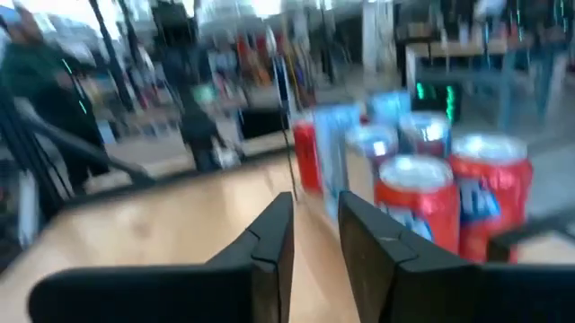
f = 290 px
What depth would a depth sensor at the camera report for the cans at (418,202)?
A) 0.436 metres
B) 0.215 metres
B) 0.215 metres
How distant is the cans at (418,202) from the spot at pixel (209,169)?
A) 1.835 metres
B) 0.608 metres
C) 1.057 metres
B) 0.608 metres
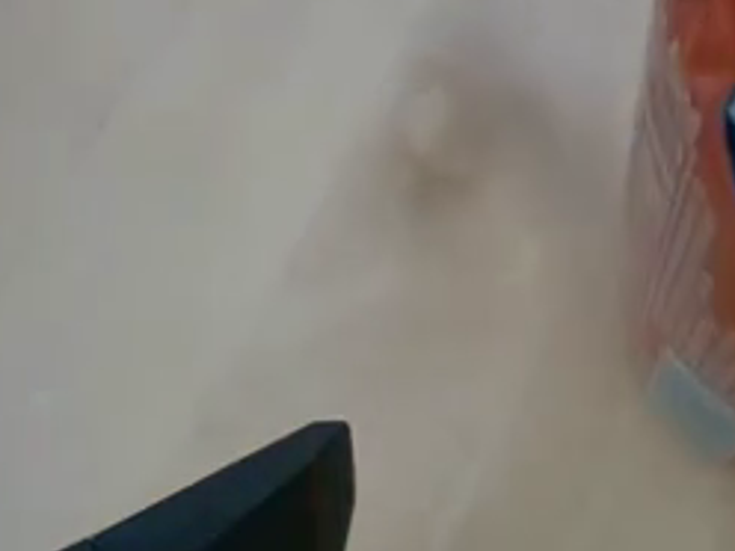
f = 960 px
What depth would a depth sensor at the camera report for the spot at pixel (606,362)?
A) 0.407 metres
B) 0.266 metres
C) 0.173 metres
C) 0.173 metres
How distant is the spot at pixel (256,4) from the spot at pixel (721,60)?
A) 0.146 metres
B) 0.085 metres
A) 0.146 metres
